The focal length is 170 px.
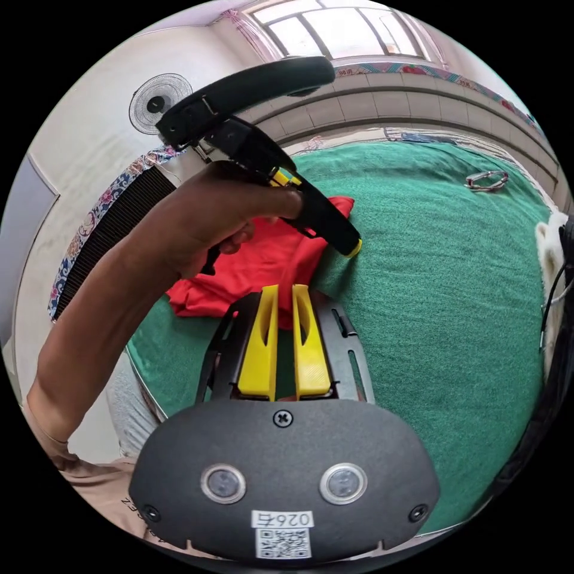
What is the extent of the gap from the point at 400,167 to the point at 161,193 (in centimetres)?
145.4

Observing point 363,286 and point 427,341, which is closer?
point 427,341

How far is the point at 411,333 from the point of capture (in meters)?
0.139

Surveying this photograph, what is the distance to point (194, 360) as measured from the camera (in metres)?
0.249

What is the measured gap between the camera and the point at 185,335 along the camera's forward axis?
0.934 feet

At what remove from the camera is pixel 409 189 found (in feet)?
0.714

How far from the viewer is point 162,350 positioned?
11.73 inches

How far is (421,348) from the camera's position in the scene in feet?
0.421

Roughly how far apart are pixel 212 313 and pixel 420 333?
0.943 ft

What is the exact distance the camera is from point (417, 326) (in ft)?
0.457

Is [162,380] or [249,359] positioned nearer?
[249,359]

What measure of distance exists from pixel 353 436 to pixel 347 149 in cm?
52.3

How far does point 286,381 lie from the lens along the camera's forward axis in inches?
6.78

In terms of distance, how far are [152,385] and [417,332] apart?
47.4 cm

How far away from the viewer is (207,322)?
0.274m

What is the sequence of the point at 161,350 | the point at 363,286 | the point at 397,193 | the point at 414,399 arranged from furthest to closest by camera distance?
1. the point at 161,350
2. the point at 397,193
3. the point at 363,286
4. the point at 414,399

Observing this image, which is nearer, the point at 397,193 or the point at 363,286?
the point at 363,286

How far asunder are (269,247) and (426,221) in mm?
247

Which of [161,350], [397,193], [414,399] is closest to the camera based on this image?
[414,399]

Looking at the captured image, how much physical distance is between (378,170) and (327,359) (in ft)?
1.234

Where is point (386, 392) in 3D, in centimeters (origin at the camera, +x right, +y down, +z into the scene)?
(9.2, 9.6, 12.5)

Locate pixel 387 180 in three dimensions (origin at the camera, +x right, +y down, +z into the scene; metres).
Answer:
(0.191, -0.213, 0.253)

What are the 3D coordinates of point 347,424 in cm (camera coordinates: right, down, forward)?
(1.9, 4.2, 4.1)
